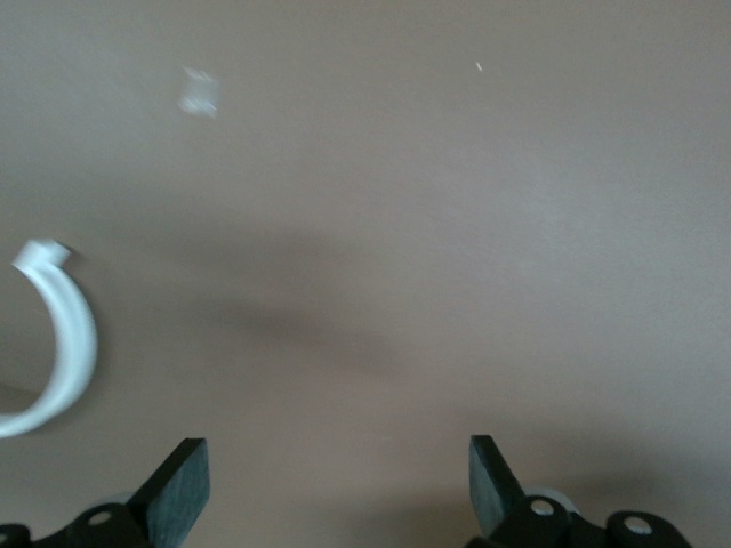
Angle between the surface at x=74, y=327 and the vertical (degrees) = 19
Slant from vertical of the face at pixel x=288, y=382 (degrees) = 90
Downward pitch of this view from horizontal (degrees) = 83
